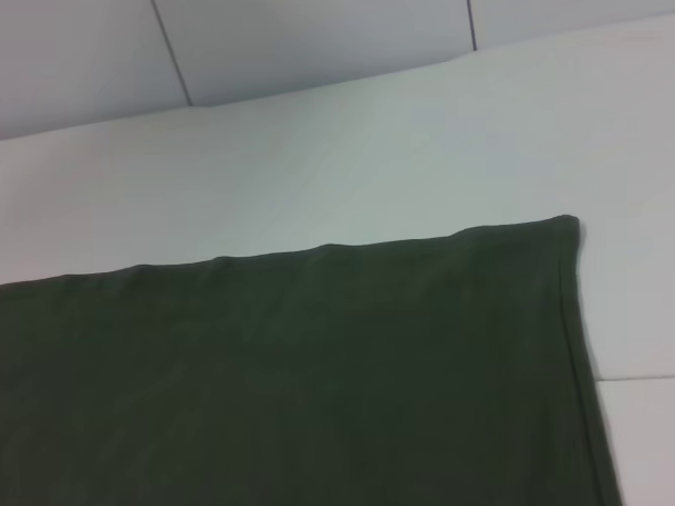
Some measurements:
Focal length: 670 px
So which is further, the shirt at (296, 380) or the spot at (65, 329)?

The spot at (65, 329).

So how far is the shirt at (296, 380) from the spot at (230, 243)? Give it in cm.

19.8 cm.

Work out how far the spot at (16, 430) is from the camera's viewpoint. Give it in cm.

39.3 cm.

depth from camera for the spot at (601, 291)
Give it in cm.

36.9 cm.

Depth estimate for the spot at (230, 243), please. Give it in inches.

21.2 in.

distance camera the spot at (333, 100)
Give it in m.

0.800 m.

